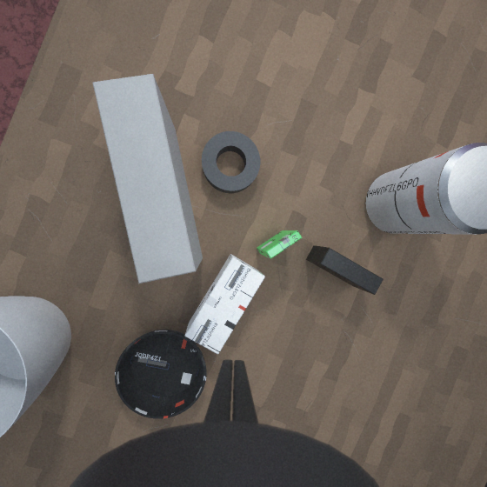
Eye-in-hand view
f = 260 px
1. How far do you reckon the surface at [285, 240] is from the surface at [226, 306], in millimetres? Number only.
88
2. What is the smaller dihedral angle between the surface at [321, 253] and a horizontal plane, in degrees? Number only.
89
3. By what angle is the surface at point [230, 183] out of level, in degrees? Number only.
0
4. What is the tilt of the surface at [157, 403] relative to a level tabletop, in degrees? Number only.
68
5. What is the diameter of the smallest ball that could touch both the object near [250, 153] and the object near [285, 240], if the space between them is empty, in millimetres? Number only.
63
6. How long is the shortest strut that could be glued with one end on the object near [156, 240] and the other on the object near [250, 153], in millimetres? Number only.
21
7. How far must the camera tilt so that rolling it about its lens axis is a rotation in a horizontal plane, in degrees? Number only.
7
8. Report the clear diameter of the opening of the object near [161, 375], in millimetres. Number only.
89
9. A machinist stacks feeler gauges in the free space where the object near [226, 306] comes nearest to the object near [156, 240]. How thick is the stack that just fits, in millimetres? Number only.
25
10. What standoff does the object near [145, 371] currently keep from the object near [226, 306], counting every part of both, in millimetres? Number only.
7
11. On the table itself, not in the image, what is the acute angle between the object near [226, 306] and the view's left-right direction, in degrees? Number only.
58
